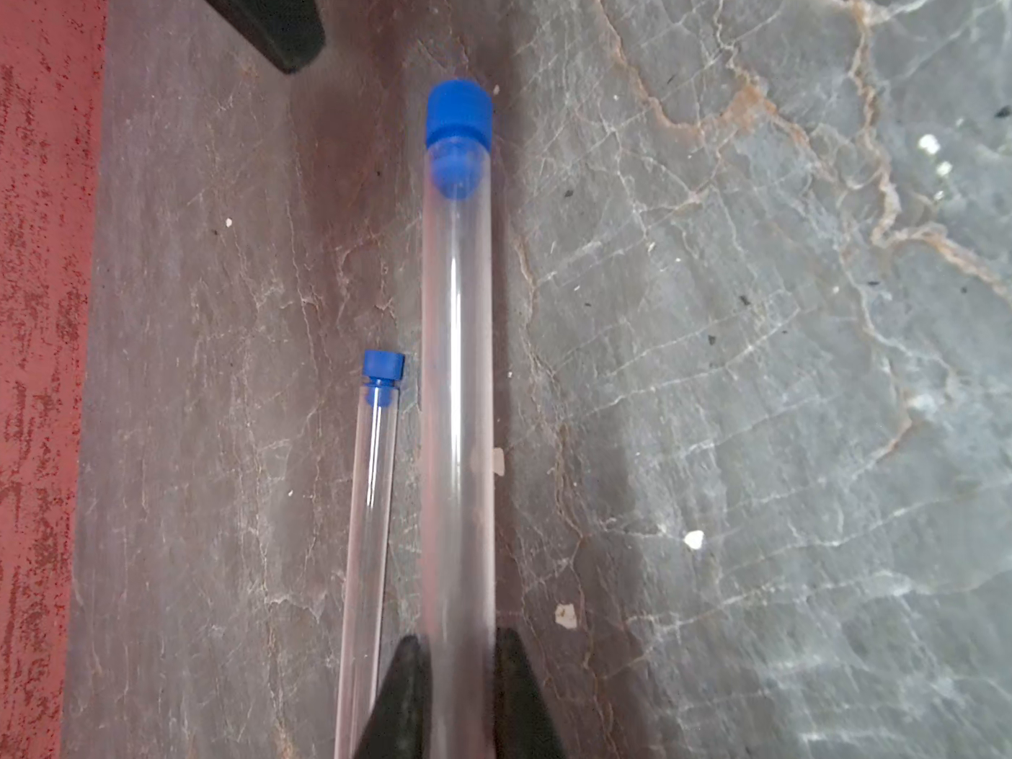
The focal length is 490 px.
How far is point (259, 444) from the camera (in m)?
0.26
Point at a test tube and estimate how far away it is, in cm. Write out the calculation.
Pixel: (455, 342)
Edge pixels: (421, 449), (492, 448)
Size in pixels = √((492 − 421)² + (449 − 448)²) = 71 px
Physical size ≈ 1.4 cm
Distance from the camera = focal length × physical size ÷ size in pixels = 490 × 1.4 ÷ 71 = 9.7 cm
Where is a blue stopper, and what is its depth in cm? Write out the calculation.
Pixel: (460, 104)
Edge pixels: (426, 112), (491, 117)
Size in pixels = √((491 − 426)² + (117 − 112)²) = 65 px
Physical size ≈ 1.4 cm
Distance from the camera = focal length × physical size ÷ size in pixels = 490 × 1.4 ÷ 65 = 10.6 cm
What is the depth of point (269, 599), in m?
0.24
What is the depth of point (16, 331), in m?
0.45
